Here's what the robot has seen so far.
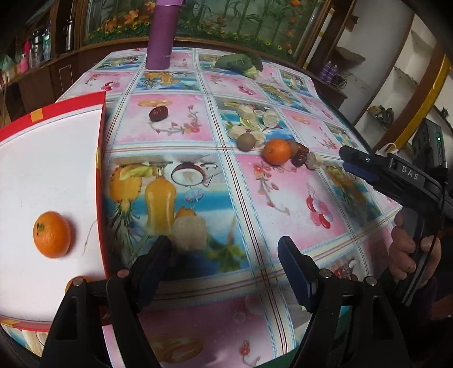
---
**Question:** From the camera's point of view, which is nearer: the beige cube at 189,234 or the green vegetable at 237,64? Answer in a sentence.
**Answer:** Of the beige cube at 189,234 and the green vegetable at 237,64, the shallower in depth is the beige cube.

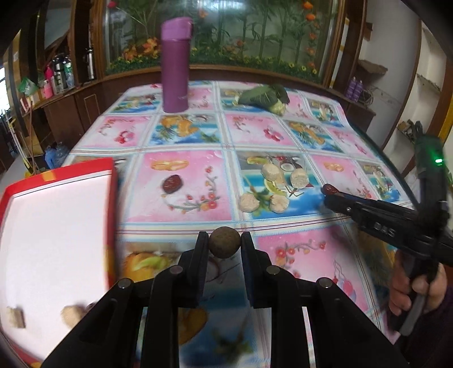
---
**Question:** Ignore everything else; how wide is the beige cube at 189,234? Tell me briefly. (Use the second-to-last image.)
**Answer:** The beige cube at 189,234 is approximately 3.0 cm in width.

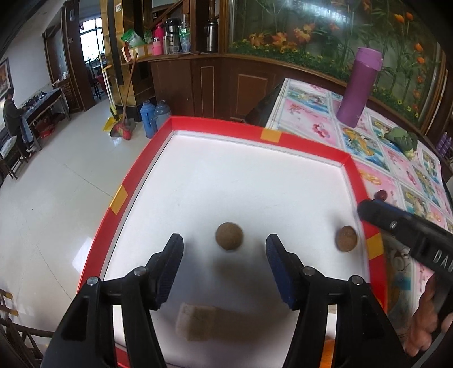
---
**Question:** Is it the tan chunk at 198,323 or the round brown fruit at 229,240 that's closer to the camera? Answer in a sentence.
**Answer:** Depth-wise, of the tan chunk at 198,323 and the round brown fruit at 229,240, the nearer is the tan chunk.

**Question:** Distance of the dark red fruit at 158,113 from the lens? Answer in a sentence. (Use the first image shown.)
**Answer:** The distance from the camera to the dark red fruit at 158,113 comes out to 20.0 cm.

